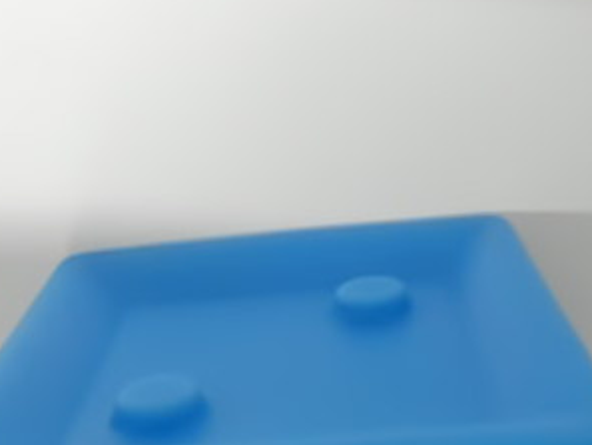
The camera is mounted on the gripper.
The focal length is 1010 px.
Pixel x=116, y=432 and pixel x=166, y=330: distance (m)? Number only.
0.020
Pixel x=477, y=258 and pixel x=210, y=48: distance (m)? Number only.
0.038
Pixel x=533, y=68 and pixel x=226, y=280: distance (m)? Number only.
0.042
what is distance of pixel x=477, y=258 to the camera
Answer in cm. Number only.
11.1
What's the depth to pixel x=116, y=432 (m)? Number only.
0.084
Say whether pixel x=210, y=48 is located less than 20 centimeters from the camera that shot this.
Yes.
